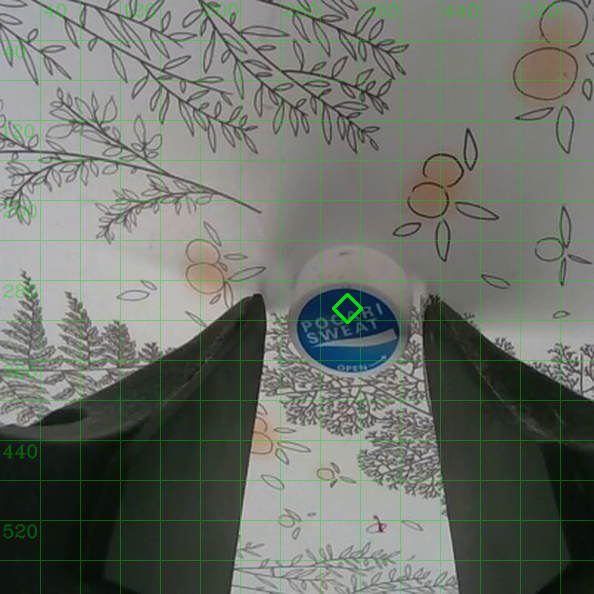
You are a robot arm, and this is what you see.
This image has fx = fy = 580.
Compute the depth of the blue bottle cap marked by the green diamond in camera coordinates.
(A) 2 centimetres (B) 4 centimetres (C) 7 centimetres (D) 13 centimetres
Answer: D
